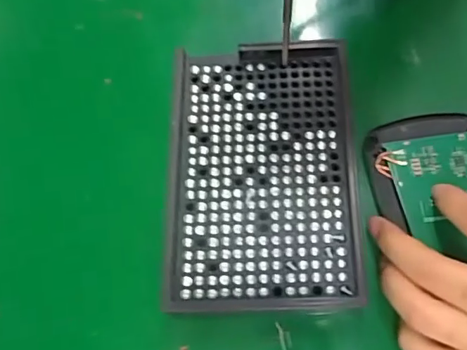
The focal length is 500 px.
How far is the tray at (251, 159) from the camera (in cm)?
25.3
